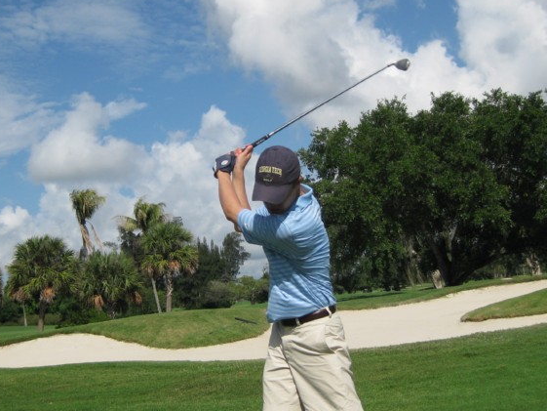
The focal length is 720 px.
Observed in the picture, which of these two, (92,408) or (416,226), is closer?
(92,408)

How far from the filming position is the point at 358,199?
37.8 metres

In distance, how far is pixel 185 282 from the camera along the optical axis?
7626 cm

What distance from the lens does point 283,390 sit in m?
4.63

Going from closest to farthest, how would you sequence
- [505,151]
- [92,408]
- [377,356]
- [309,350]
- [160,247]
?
[309,350], [92,408], [377,356], [505,151], [160,247]

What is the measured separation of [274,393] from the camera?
4644mm

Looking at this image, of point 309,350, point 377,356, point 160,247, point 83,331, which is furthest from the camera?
point 160,247

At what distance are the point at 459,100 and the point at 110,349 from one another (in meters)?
27.2

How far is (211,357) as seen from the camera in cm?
1920

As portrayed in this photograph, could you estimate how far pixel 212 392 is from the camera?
1012 cm

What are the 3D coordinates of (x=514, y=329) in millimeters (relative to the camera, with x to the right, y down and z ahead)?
(3909, 2012, 11891)

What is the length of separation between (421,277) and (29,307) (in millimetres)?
36818

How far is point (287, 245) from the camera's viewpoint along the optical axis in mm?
4505

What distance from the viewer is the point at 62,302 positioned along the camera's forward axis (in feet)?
171

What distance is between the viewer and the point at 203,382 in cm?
1115

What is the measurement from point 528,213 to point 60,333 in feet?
82.0

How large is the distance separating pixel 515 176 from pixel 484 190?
1.94 m

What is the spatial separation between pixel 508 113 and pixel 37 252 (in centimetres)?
2595

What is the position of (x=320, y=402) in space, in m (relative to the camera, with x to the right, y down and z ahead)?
(0.29, 1.22, 4.50)

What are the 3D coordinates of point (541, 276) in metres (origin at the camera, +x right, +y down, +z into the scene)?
(8.70, 2.31, 23.79)

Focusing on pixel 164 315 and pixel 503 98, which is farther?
pixel 503 98

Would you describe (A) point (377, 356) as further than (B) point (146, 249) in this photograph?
No

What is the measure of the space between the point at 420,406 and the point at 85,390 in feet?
18.8
